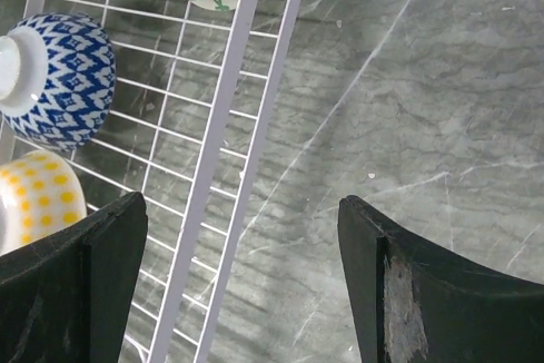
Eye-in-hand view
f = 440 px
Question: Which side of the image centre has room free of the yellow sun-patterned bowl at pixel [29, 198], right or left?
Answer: Right.

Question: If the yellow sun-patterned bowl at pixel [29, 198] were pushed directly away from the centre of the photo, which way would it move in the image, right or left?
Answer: Left.

